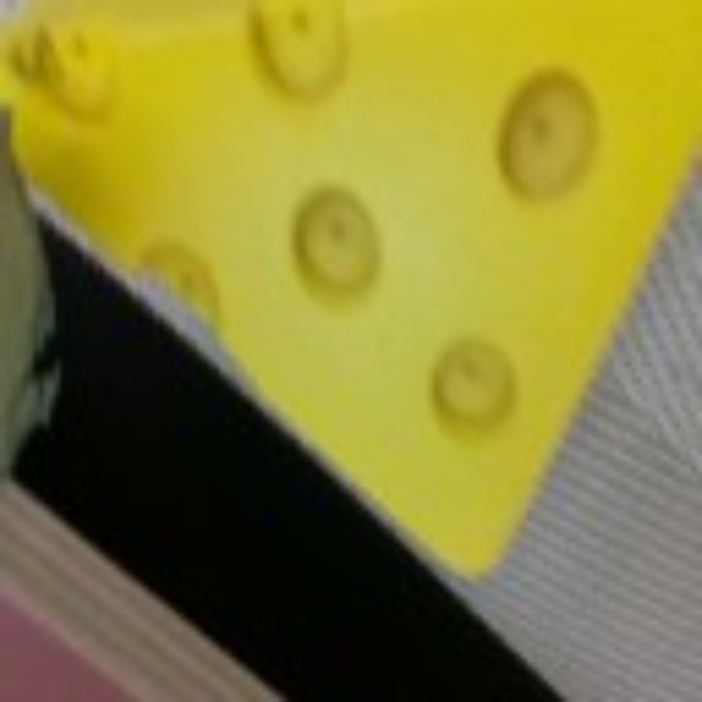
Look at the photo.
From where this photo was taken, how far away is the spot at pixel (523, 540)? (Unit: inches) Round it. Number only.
4
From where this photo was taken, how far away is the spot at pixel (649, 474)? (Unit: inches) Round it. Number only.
4
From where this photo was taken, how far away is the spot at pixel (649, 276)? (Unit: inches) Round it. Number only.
4
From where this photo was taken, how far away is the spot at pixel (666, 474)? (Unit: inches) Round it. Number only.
4
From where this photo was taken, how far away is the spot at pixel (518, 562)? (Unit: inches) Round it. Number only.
4
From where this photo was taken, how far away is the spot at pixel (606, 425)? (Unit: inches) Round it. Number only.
4
